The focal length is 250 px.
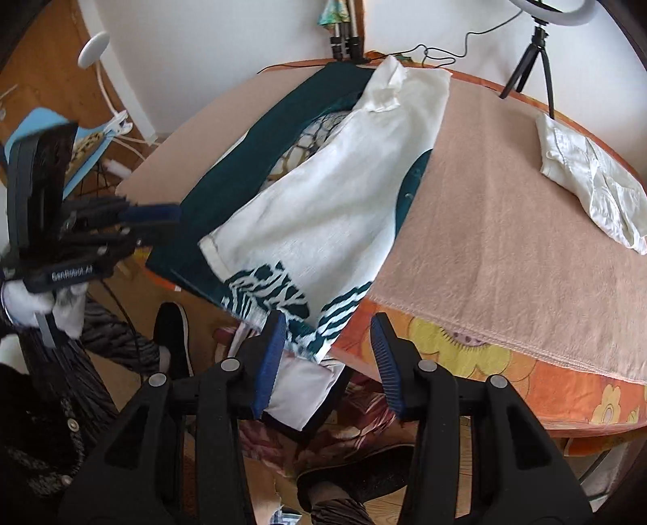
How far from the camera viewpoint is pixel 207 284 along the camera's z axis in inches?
7.77

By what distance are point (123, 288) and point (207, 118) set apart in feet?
2.224

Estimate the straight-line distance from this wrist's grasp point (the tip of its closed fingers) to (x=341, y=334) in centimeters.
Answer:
4.3

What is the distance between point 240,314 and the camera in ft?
0.596

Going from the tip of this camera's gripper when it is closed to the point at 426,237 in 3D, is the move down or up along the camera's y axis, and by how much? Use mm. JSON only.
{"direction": "up", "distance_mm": 51}

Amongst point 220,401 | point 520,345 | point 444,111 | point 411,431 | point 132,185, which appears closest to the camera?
point 220,401

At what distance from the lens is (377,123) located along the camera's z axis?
0.895ft

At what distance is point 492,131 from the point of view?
0.855ft

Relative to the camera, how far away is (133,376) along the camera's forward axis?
1.731ft

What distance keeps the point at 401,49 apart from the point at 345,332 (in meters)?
0.656

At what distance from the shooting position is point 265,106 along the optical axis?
388 mm

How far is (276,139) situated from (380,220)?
0.185 meters

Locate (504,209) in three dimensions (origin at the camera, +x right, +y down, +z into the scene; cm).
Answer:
(17.4, -4.4, 19.1)

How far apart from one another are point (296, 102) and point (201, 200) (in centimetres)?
22.8

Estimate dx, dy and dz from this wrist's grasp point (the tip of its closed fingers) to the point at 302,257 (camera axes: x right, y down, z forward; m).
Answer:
(-0.018, -0.035, 0.065)

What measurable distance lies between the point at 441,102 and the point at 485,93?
0.503 ft

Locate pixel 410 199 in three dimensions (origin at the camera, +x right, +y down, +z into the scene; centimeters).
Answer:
(7.5, -4.9, 20.4)

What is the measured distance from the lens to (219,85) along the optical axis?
789mm

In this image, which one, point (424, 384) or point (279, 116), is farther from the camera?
point (279, 116)

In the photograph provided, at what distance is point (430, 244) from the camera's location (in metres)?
0.185

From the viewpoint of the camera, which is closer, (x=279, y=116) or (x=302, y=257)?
(x=302, y=257)

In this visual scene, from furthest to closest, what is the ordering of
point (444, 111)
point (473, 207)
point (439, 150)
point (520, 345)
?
point (444, 111), point (439, 150), point (473, 207), point (520, 345)

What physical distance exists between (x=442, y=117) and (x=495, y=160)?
105 millimetres

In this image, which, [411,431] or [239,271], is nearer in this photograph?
[239,271]

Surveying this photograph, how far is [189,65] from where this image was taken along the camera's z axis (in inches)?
28.44

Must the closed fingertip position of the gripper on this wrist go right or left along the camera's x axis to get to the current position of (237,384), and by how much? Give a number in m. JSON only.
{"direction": "left", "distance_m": 0.028}

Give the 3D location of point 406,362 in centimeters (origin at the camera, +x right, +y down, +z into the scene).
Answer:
(2.8, 3.7, 7.7)
